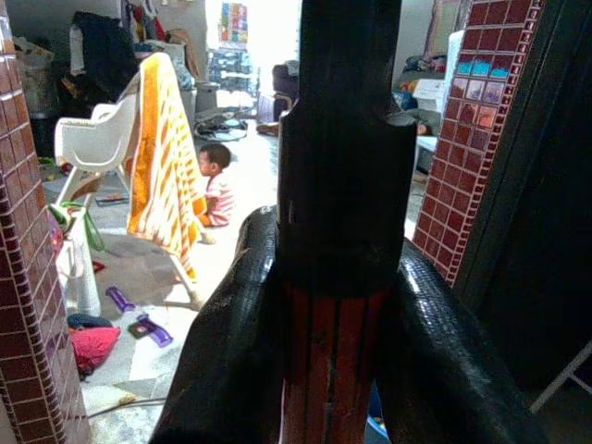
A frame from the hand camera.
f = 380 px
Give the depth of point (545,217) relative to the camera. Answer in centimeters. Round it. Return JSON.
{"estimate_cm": 88}

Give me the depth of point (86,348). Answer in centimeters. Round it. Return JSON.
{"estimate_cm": 108}

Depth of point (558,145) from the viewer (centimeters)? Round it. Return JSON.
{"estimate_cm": 80}

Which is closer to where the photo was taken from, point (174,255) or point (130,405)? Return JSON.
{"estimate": "point (130,405)"}

